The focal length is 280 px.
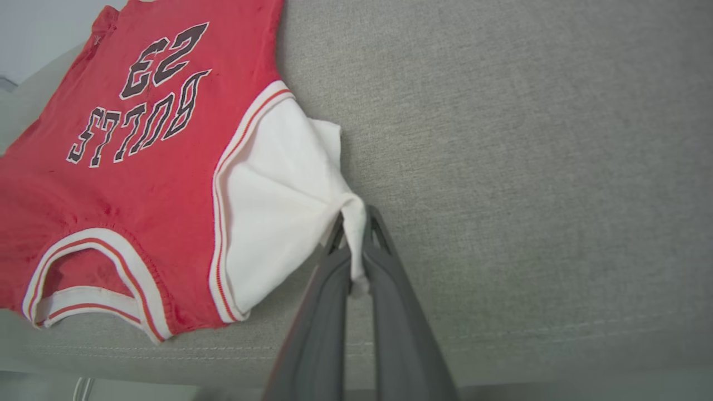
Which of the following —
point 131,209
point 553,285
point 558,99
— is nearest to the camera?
point 553,285

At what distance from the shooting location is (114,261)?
7.30 inches

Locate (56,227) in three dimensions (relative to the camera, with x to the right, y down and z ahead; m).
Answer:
(-0.255, 0.026, 0.219)

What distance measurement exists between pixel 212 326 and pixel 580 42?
10.98 inches

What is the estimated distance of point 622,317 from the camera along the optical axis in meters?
0.114

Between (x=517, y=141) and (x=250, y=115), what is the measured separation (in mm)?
162

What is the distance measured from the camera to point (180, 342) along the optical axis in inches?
6.79

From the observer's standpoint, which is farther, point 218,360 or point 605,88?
point 218,360

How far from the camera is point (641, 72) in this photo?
13.9 cm

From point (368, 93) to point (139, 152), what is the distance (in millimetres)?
191

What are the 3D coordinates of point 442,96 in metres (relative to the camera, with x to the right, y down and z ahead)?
(0.053, -0.062, 0.165)

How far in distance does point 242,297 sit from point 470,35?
0.213 m

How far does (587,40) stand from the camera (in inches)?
6.05

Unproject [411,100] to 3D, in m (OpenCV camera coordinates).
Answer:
(0.036, -0.061, 0.169)

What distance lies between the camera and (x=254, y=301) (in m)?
0.146

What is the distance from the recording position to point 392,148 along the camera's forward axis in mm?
163

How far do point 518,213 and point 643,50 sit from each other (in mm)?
122

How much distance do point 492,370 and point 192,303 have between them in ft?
0.552

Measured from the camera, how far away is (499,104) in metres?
0.155

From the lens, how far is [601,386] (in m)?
0.117

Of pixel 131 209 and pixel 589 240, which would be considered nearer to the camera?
pixel 589 240

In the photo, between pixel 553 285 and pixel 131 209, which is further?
pixel 131 209

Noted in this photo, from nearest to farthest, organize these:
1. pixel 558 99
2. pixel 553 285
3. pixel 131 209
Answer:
pixel 553 285 < pixel 558 99 < pixel 131 209
